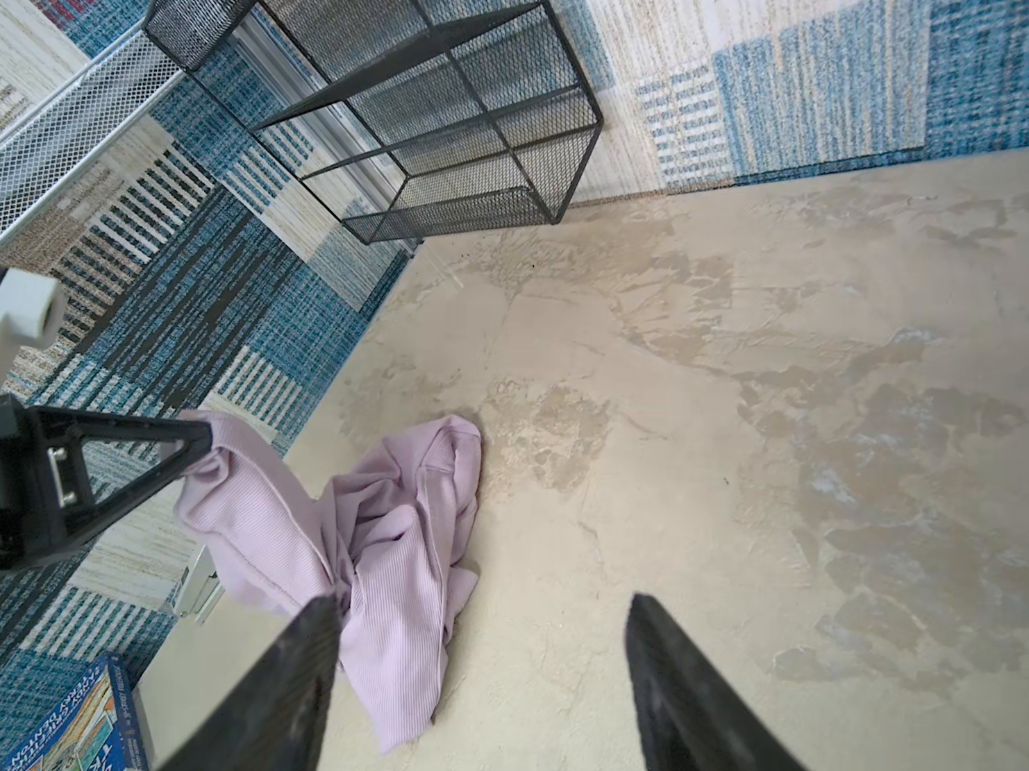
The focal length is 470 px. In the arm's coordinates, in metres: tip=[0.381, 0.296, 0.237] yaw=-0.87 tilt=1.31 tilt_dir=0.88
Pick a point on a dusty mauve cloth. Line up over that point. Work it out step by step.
Dusty mauve cloth: pixel (371, 546)
Going straight down, the gripper lands at: (731, 761)
Offset right in the image: about -0.200 m
Offset up in the image: about 0.130 m
Image right, in the arm's axes = (cos(yaw), sin(yaw)) = (cos(-0.87), sin(-0.87)) = (0.645, -0.764)
Image up, in the arm's axes = (-sin(yaw), cos(yaw)) = (0.764, 0.645)
Move = offset right * image right + offset up * image up = -0.200 * (0.645, -0.764) + 0.130 * (0.764, 0.645) = (-0.030, 0.237) m
Goal = tip + move = (0.381, 0.296) + (-0.030, 0.237) = (0.351, 0.533) m
Length of the move = sqrt((-0.030)^2 + 0.237^2) = 0.239 m
Lined up before moving (within 0.02 m)? 0.239 >= 0.02, so no
